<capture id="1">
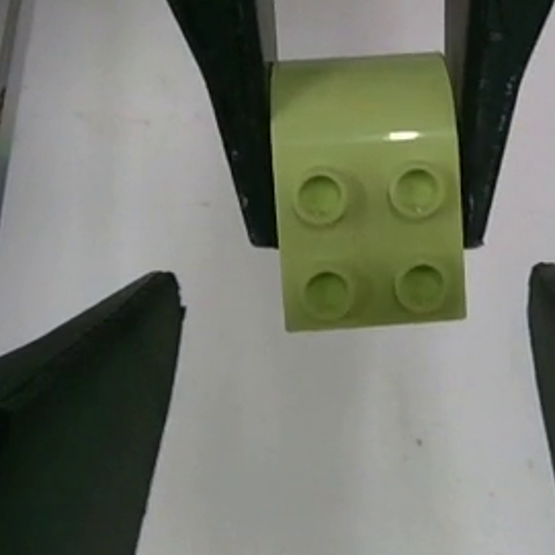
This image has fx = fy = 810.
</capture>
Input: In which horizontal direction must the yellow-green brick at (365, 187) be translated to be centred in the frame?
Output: left
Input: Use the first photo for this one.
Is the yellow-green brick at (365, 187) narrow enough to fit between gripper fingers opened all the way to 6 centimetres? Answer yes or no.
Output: Yes
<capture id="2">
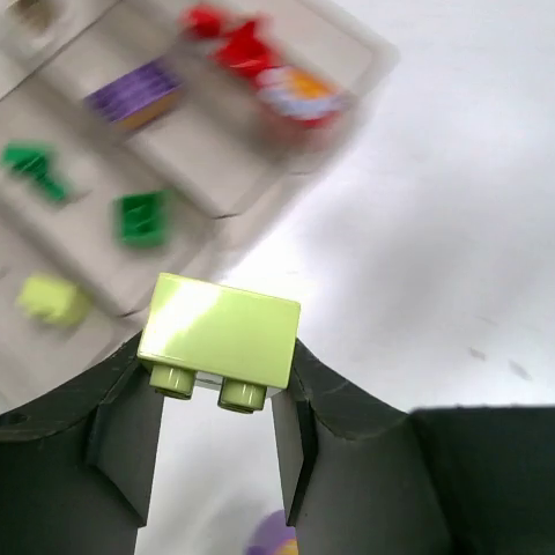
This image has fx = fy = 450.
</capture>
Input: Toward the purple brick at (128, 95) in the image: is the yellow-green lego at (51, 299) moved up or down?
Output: up
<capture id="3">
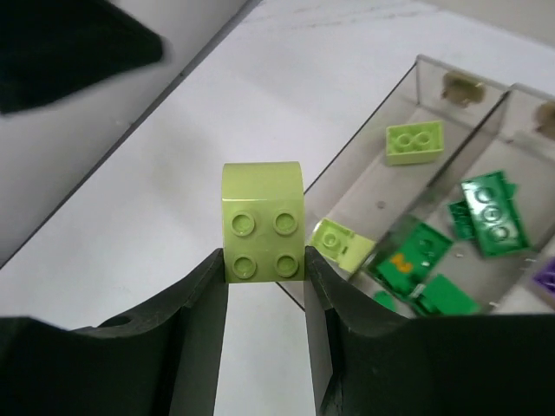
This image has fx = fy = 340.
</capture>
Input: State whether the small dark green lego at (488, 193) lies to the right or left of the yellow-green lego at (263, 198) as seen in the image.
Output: right
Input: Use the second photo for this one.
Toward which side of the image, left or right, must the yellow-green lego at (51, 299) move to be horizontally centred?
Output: right
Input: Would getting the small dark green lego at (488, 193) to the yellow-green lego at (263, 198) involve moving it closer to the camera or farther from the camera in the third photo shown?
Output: closer
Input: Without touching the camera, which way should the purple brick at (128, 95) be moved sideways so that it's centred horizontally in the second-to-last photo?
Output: right
